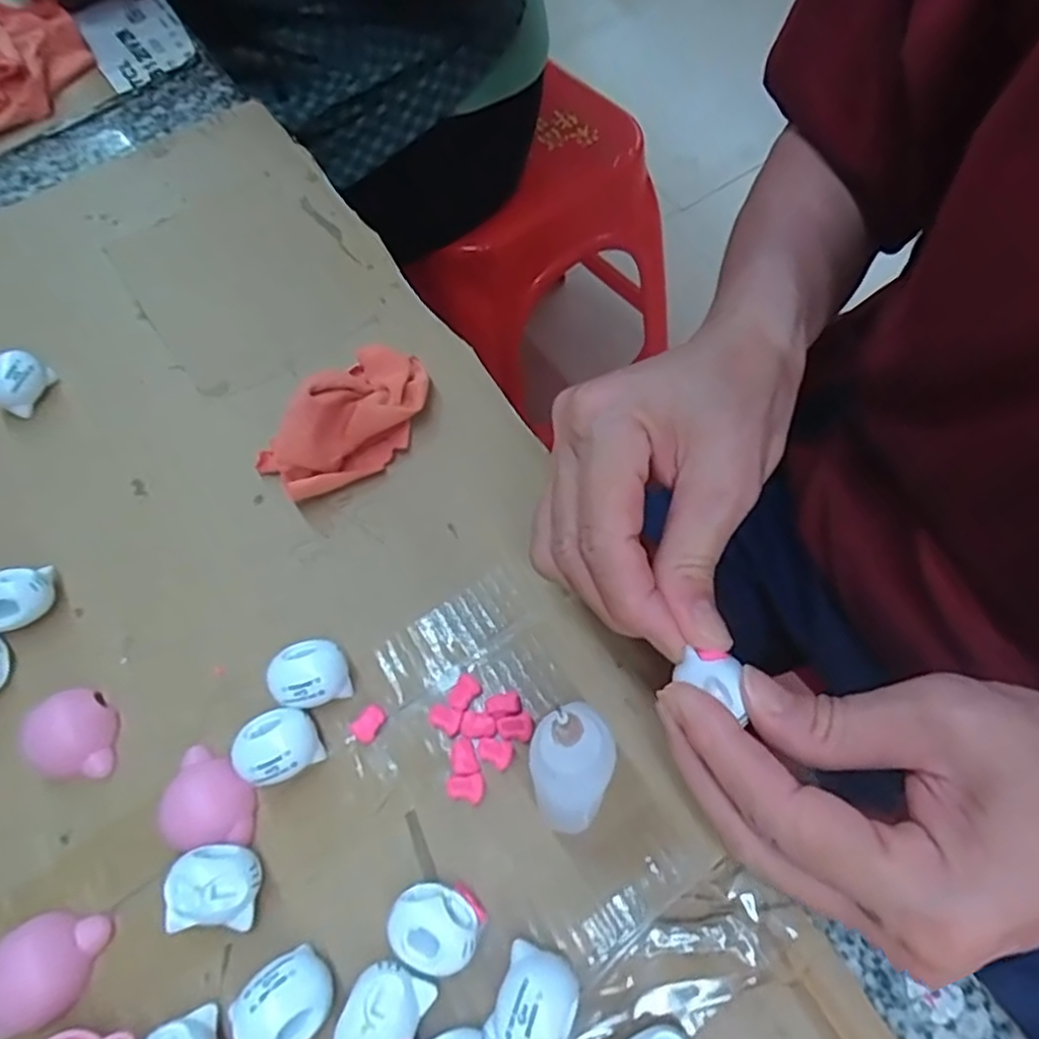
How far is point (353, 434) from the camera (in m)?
0.27
